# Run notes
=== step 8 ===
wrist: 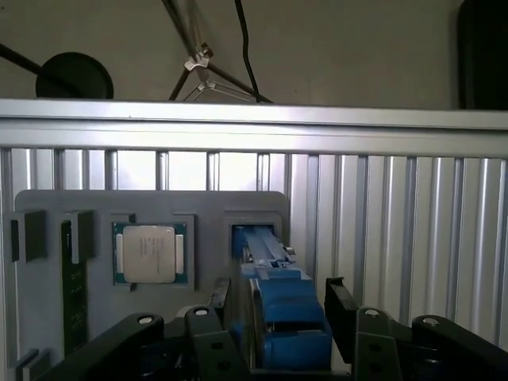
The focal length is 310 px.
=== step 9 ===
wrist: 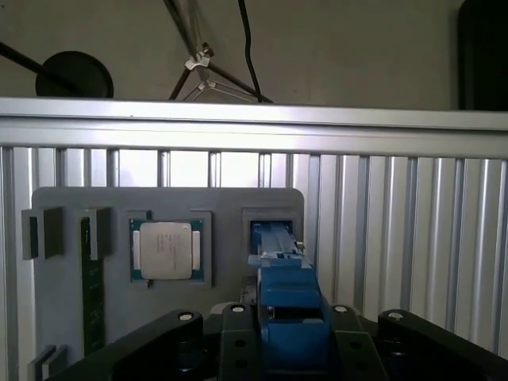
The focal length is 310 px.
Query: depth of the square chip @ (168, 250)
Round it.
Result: 23 cm
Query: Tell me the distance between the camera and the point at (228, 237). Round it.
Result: 24 cm
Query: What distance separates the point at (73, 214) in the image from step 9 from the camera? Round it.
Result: 23 cm
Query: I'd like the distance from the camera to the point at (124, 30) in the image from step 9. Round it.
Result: 105 cm
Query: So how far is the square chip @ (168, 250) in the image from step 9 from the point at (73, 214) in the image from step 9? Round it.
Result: 8 cm
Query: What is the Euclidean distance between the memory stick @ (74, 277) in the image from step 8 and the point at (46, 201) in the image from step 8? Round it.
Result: 6 cm
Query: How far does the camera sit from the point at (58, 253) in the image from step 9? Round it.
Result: 23 cm
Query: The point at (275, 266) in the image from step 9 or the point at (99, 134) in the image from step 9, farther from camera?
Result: The point at (99, 134) in the image from step 9
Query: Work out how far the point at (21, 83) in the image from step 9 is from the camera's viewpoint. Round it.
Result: 105 cm
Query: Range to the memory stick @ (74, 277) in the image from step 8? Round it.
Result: 22 cm
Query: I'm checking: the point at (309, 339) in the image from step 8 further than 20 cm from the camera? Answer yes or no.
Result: No
